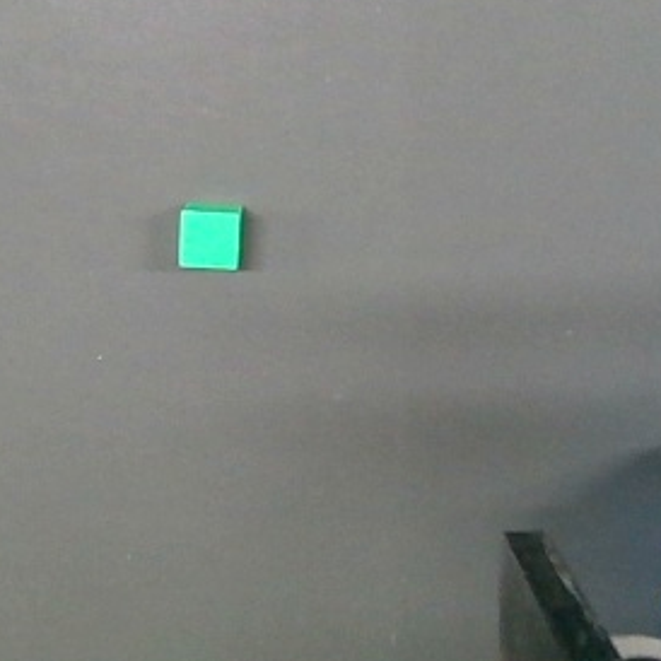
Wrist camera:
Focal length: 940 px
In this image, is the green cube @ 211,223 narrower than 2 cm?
no
